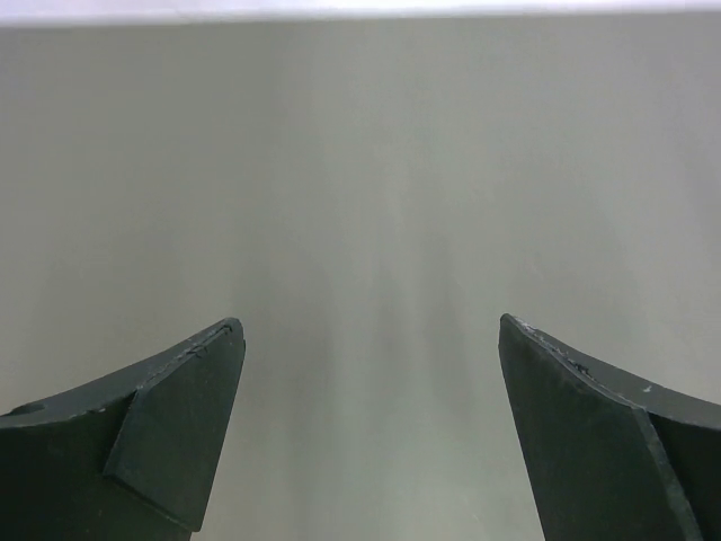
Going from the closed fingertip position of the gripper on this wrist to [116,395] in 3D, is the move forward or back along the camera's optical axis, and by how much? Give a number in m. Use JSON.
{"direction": "back", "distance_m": 0.067}

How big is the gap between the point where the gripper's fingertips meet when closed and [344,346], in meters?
0.15

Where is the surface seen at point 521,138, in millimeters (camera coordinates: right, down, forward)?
(124, -107, 353)

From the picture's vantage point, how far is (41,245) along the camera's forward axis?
314 millimetres

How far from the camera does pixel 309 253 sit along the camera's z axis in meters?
0.31

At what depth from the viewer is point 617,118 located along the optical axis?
361 mm

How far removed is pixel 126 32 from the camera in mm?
389

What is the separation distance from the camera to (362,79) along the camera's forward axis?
0.37 meters

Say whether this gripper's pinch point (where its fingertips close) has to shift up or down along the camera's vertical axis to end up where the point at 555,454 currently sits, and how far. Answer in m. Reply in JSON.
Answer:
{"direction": "down", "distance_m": 0.024}

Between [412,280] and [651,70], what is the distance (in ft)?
0.96

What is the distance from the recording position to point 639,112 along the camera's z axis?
0.36 m

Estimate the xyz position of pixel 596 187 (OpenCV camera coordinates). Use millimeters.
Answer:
(178, -64, 337)

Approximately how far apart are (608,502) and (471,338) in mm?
216

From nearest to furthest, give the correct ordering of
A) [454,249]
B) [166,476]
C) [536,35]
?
[166,476] < [454,249] < [536,35]

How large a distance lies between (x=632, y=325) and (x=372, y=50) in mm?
303

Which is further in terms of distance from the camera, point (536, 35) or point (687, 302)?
point (536, 35)

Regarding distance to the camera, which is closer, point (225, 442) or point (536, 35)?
point (225, 442)

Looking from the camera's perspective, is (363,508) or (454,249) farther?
(454,249)

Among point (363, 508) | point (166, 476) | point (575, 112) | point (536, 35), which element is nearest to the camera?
point (166, 476)

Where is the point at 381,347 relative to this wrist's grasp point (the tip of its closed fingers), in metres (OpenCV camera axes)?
(0.009, 0.031, 0.142)

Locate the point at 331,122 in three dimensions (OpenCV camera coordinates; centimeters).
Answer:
(-2.8, -12.0, 35.5)

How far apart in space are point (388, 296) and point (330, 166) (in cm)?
11.4

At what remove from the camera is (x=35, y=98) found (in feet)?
1.19

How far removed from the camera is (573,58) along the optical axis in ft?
1.26

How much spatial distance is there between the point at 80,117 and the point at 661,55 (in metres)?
0.50

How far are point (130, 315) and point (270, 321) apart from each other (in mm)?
96

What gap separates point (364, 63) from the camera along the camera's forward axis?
0.38 meters
